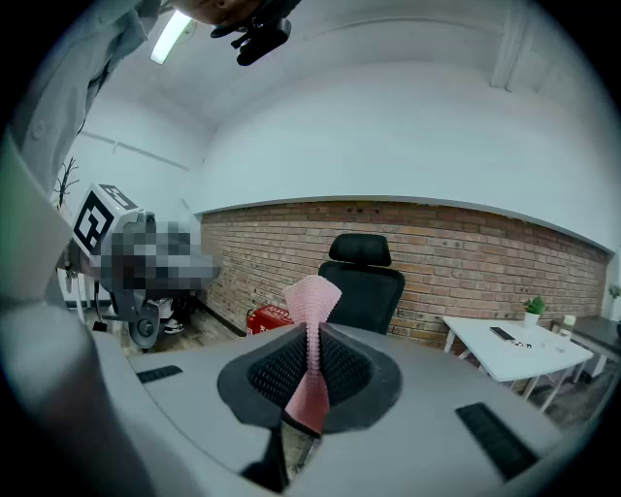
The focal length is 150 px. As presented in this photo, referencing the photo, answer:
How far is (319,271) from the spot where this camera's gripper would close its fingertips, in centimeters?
90.1

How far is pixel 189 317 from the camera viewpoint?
1.501m

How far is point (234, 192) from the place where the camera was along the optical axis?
1459 mm

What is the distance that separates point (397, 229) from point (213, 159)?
2679 millimetres

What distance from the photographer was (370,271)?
2.802 feet

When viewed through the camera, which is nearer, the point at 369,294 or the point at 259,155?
the point at 369,294

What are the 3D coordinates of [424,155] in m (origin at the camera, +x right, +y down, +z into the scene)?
(0.734, -0.609, 0.721)

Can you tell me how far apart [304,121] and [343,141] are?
1.790ft

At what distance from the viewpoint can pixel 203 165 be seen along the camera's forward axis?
2043 millimetres

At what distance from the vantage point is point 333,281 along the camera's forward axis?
0.943m

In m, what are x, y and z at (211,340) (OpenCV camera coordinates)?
(-1.067, 0.966, 1.212)

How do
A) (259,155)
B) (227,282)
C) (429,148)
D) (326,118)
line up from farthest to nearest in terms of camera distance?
(227,282) → (259,155) → (326,118) → (429,148)

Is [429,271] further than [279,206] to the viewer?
No

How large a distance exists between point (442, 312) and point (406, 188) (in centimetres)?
83.0

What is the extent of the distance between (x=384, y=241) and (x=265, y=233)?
1065mm

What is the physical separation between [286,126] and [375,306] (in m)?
1.781

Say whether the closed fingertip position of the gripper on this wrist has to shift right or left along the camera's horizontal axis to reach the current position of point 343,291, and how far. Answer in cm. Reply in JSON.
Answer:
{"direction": "right", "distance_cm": 20.3}

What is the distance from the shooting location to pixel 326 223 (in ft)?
3.692

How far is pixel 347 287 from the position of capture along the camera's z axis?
89.1cm

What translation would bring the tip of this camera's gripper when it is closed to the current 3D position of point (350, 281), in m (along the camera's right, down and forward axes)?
(0.249, 0.156, 0.784)

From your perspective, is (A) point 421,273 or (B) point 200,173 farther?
(B) point 200,173

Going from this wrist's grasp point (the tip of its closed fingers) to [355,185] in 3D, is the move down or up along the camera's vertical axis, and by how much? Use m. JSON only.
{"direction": "up", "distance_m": 0.472}

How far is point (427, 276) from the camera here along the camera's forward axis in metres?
0.795

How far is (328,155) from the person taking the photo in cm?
101.0

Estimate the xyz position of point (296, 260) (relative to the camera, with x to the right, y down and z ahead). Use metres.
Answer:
(-0.131, 0.099, 1.203)

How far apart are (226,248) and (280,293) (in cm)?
97.3

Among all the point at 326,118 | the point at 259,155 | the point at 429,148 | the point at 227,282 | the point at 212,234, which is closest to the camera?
the point at 429,148
